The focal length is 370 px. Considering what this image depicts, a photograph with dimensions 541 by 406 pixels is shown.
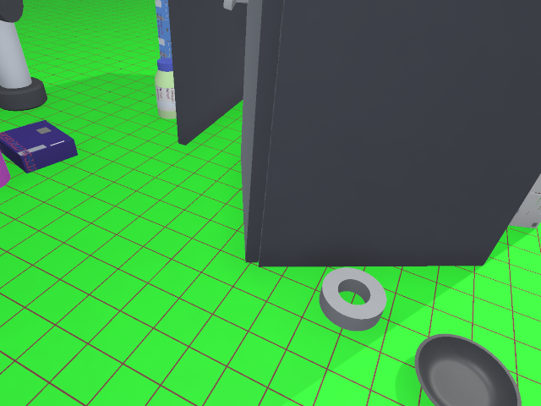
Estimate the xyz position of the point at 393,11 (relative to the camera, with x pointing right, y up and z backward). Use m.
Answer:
(0.086, 0.133, -0.261)

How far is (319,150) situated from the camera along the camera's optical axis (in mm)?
324

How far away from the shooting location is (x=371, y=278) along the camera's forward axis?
1.255 ft

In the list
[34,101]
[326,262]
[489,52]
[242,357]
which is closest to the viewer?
[489,52]

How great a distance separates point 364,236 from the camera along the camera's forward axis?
0.393m

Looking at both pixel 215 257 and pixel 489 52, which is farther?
pixel 215 257

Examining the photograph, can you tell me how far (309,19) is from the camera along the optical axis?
259 mm

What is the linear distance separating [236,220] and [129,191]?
5.93 inches

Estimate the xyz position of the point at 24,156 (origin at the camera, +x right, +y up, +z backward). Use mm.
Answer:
(-324, 62, -493)

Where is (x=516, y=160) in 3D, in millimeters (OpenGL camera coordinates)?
(229, 40, -349)

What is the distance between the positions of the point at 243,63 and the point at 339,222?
18.06 inches

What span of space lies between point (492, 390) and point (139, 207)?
41.2 cm

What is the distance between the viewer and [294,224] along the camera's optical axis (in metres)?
0.374

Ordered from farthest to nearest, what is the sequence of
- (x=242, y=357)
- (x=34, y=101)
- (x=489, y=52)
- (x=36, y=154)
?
(x=34, y=101) > (x=36, y=154) > (x=242, y=357) > (x=489, y=52)

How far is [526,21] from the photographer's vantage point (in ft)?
0.894

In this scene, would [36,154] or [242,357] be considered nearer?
[242,357]

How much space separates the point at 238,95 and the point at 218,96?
0.091 m

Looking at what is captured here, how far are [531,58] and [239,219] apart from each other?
328 mm

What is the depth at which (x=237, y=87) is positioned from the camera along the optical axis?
2.364 feet

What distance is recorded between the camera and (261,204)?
1.180 feet

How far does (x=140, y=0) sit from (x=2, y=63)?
1037mm

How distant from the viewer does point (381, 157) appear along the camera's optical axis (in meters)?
0.334

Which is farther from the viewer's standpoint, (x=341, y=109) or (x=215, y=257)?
(x=215, y=257)
